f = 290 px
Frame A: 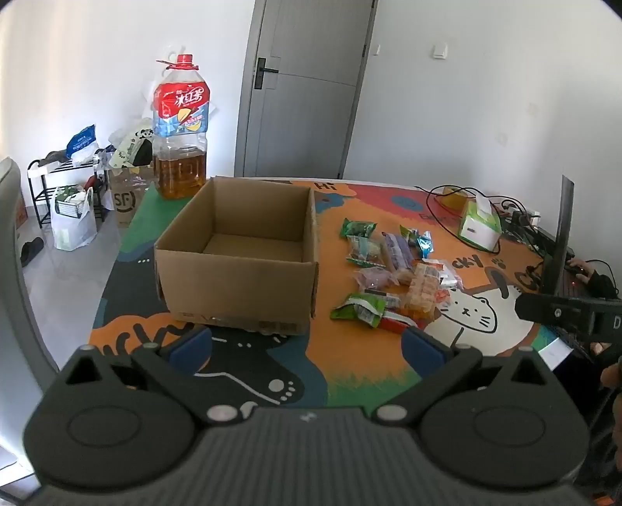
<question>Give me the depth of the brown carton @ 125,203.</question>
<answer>1.55 meters</answer>
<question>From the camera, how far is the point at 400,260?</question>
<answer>0.42 meters</answer>
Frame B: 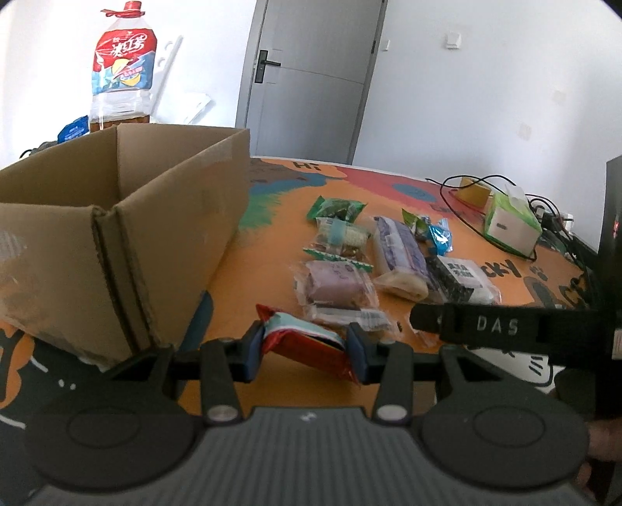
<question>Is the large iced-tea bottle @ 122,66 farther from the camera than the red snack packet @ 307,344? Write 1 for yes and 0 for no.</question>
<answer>1</answer>
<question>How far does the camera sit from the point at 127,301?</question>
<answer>0.09 meters</answer>
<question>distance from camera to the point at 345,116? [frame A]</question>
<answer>2.00 meters</answer>
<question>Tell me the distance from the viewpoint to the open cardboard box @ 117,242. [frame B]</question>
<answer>0.08 meters</answer>
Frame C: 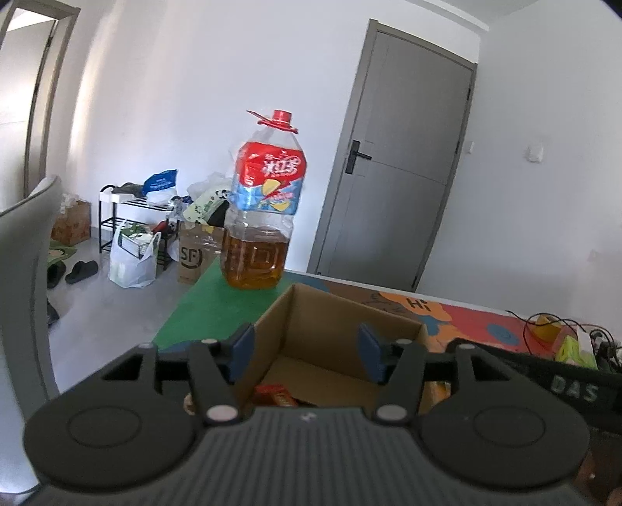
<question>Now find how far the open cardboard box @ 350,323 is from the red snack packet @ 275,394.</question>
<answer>0.11 meters</answer>
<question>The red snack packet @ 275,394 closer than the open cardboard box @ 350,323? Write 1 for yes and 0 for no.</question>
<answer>1</answer>
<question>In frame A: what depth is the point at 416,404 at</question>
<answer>0.06 meters</answer>
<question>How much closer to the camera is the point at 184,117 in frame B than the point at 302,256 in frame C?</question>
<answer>0.55 meters</answer>
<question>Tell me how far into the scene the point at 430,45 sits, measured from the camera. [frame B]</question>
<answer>1.10 meters</answer>
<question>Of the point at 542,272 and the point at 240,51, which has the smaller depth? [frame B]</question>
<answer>the point at 542,272</answer>
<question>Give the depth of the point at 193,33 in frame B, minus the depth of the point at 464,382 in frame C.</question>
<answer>1.19 meters</answer>
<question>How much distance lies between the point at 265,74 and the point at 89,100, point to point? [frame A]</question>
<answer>1.24 meters</answer>
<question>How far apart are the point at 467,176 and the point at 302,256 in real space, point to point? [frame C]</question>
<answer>1.28 meters</answer>
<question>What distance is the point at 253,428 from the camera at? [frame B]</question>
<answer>0.05 meters</answer>
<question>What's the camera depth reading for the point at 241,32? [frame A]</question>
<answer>1.41 meters</answer>
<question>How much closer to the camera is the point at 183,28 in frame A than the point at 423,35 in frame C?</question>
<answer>0.19 meters</answer>
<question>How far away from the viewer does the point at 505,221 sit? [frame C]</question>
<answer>1.24 meters</answer>
